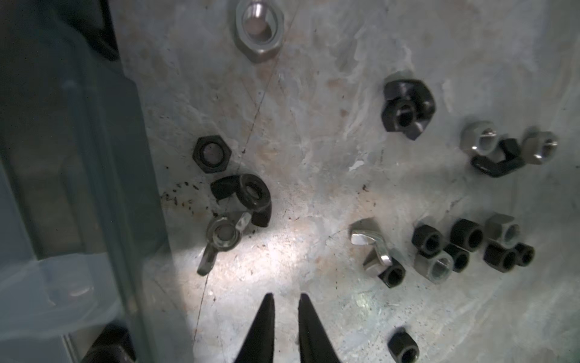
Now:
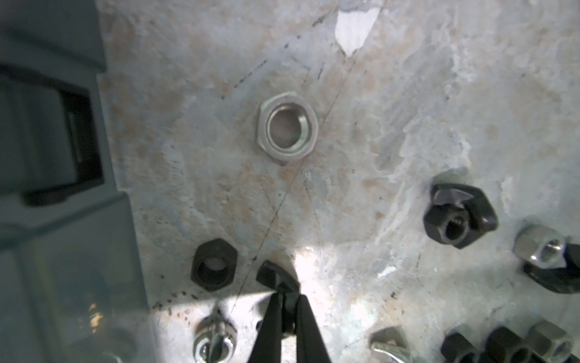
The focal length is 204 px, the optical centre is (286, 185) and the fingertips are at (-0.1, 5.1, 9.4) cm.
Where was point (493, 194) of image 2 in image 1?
[436, 95]
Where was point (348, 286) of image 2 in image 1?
[325, 179]
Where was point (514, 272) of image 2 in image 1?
[464, 167]
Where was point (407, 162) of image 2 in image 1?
[361, 65]
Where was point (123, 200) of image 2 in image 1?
[133, 87]
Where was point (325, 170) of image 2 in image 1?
[294, 71]
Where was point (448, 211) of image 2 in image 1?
[397, 102]
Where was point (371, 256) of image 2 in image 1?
[341, 151]
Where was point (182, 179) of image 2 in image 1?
[178, 78]
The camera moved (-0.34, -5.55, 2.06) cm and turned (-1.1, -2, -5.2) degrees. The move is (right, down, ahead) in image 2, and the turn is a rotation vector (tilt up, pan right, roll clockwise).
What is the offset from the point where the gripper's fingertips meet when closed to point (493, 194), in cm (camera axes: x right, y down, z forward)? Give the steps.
Match in image 1: (436, 95)
Lens distortion: small
With the camera's turn undone = (436, 95) rotated by (1.1, 2, 5.2) degrees = (457, 103)
Disparity in y = 103 - 194 = -91 px
Pixels from centre = 103 - 185 = -82 px
Depth = (focal length · move down - pixels from centre · move ahead) / disparity = (204 · (-5.55) - (-82) · 2.06) / (-91) = (-1132.2 - (-168.92)) / (-91) = -963.28 / (-91) = 10.6 cm
Right of the camera = (x - centre x) · depth / focal length = (493 - 286) · 10.6 / 204 = 10.8 cm
Down from the camera = (y - centre y) · depth / focal length = (194 - 185) · 10.6 / 204 = 0.5 cm
Offset = (right, down, depth) - fingertips = (10.8, 0.5, 10.6) - (-0.1, 5.1, 9.4) = (10.9, -4.6, 1.2) cm
Between the fingers? no
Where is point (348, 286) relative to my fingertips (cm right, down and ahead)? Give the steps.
Match in image 1: (325, 179)
Lens distortion: small
With the camera's turn undone = (325, 179) rotated by (1.1, 2, 5.2) degrees = (333, 179)
Disparity in y = 179 - 286 = -107 px
Pixels from centre = 179 - 185 = -6 px
Depth = (focal length · move down - pixels from centre · move ahead) / disparity = (204 · (-5.55) - (-6) · 2.06) / (-107) = (-1132.2 - (-12.36)) / (-107) = -1119.84 / (-107) = 10.5 cm
Right of the camera ≈ 3.2 cm
Down from the camera ≈ 4.8 cm
Offset = (right, down, depth) - fingertips = (3.2, 4.8, 10.5) - (-0.1, 5.1, 9.4) = (3.3, -0.3, 1.1) cm
Between the fingers? maybe
